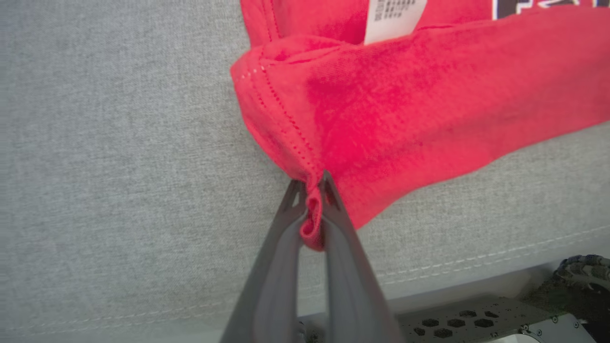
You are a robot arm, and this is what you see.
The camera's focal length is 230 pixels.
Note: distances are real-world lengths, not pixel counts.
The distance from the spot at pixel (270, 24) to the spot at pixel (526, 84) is 13 cm.
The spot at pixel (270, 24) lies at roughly 12 cm from the camera.
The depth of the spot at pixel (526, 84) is 11 cm.
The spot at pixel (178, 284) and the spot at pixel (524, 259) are 18 cm apart.
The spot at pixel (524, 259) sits 12 cm from the camera.
